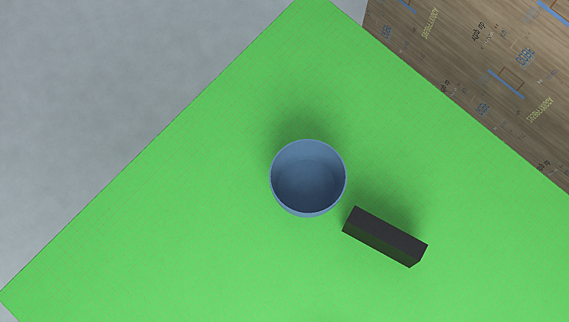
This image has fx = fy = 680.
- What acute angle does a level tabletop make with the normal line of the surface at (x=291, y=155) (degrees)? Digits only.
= 10
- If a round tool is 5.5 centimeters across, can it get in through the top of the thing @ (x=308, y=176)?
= yes
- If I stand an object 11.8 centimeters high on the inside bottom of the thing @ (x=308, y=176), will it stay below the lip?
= no
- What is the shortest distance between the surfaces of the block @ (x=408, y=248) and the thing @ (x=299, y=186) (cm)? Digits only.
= 2.4
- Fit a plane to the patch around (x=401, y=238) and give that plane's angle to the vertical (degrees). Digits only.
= 90
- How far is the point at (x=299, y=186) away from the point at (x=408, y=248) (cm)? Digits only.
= 21.2
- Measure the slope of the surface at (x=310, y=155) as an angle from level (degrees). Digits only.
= 77
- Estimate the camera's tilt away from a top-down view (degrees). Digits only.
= 16
